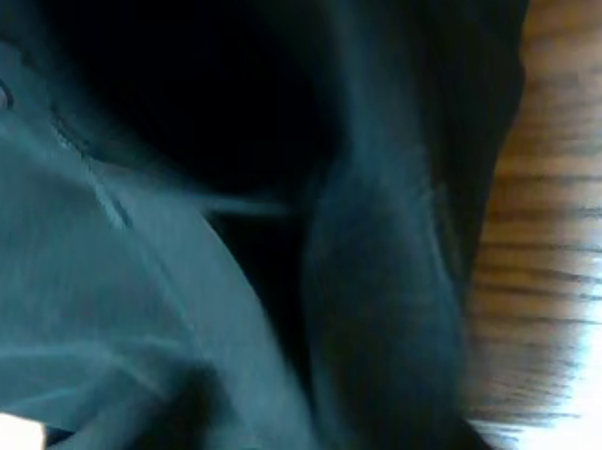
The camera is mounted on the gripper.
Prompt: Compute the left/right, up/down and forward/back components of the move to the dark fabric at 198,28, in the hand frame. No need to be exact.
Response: 3 cm to the left, 4 cm up and 7 cm forward

